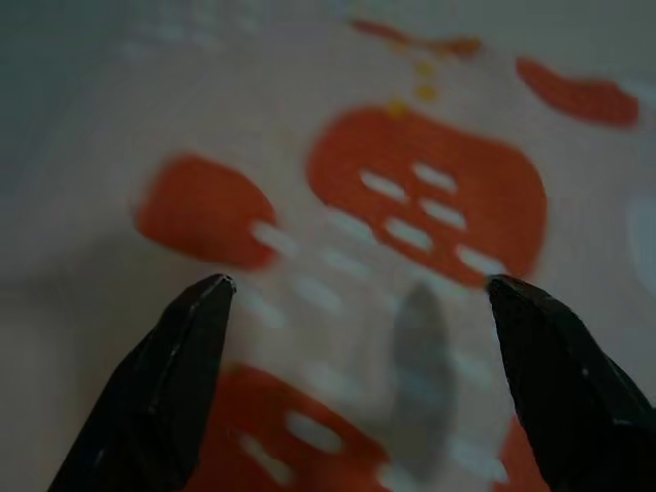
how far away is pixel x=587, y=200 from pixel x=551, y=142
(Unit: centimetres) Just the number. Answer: 2.7
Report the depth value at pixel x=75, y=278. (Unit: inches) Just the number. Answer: 5.6
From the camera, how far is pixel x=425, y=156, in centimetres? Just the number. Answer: 15.6
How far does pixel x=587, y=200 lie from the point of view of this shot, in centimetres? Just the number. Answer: 14.6
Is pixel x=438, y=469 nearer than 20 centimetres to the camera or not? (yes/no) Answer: Yes.
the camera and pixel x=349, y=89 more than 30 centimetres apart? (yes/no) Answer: No.
